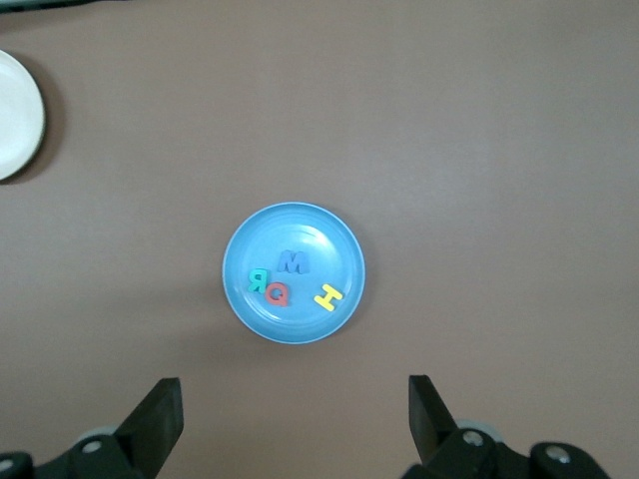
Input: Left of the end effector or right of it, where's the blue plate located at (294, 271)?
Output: Pretty sure it's left.
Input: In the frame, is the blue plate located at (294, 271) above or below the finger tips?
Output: The blue plate located at (294, 271) appears above the finger tips in the frame.
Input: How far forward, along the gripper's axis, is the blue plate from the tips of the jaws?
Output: Close to 0.387 meters.
